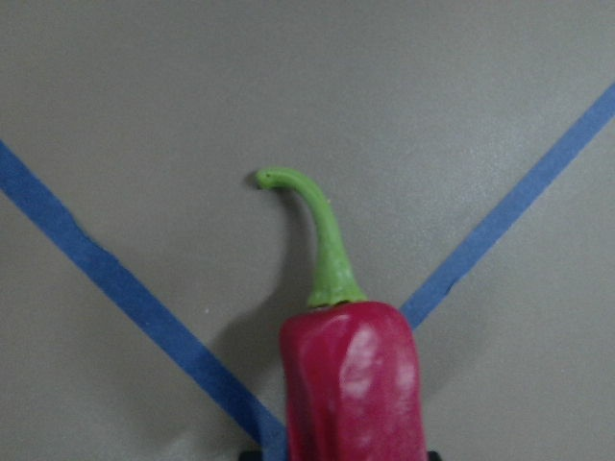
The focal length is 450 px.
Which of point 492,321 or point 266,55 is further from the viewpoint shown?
point 492,321

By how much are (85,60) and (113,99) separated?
0.015 meters

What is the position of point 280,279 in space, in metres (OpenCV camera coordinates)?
(-0.010, 0.017, 0.159)

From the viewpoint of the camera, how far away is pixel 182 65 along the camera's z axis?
15.2 centimetres

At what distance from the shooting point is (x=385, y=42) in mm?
167

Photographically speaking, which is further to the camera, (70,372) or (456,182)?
(456,182)

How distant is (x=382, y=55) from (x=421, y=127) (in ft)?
0.100

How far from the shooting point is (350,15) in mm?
162

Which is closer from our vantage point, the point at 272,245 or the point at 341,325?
the point at 341,325

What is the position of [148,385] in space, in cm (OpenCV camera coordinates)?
(-5.4, 5.2, 15.0)

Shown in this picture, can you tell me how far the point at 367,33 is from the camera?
0.540ft

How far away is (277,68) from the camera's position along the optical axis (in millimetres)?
157

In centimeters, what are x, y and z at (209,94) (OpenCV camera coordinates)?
(-3.4, -4.7, 15.4)

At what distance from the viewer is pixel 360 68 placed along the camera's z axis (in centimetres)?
16.4

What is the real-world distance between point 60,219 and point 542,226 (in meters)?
0.180

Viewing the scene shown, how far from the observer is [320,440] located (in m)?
0.125

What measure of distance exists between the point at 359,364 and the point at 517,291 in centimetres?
9.0

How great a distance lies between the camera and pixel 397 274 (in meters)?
0.169

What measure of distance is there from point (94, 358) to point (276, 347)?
0.060 meters

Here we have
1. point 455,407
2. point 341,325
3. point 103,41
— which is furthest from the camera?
point 455,407

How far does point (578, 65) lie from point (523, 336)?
0.116 meters

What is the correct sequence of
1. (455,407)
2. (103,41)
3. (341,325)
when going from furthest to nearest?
(455,407), (103,41), (341,325)

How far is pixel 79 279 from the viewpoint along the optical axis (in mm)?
146
